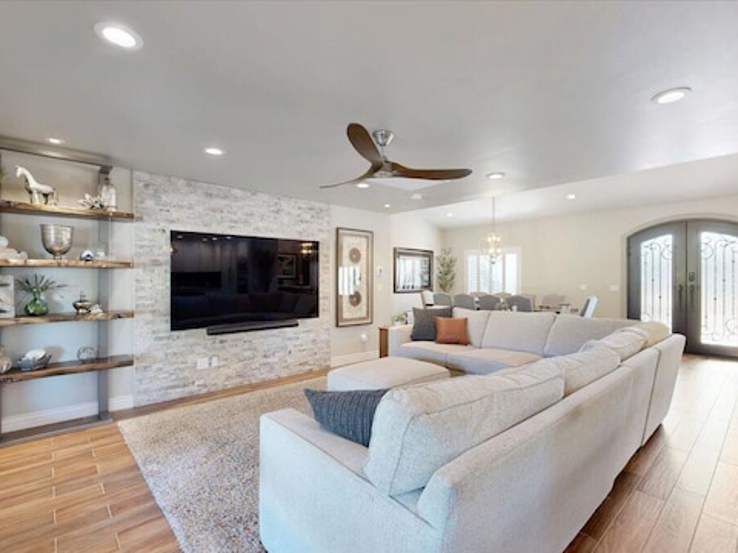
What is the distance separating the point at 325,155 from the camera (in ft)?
10.9

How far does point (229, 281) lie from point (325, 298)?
4.94 ft

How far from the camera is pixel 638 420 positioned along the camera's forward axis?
2537 millimetres

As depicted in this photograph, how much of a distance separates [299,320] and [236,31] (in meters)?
3.88

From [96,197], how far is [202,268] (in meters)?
1.15

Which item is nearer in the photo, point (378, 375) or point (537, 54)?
point (537, 54)

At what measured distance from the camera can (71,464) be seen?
8.79 feet

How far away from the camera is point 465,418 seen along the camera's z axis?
1224mm

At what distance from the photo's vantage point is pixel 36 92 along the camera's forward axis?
223 centimetres

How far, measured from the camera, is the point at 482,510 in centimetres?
111

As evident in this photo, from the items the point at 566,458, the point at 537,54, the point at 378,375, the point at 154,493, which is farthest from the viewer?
the point at 378,375

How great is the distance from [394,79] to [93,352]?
358 cm

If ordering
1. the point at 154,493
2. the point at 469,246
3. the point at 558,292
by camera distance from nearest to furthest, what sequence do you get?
the point at 154,493 → the point at 558,292 → the point at 469,246

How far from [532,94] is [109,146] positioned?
10.5 ft

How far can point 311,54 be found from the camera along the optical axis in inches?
72.2

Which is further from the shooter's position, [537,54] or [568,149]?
[568,149]

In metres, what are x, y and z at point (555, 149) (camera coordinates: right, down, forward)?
(1.56, -1.06, 3.20)

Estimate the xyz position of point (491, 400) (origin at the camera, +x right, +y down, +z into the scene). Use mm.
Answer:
(423, 429, 1323)

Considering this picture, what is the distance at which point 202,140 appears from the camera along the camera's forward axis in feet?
9.77

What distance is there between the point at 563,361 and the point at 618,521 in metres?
0.98

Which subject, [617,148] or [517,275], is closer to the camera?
[617,148]

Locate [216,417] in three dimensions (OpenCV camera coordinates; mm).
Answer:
(-1400, 1286, 3471)

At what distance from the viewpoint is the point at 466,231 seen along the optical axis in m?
9.35
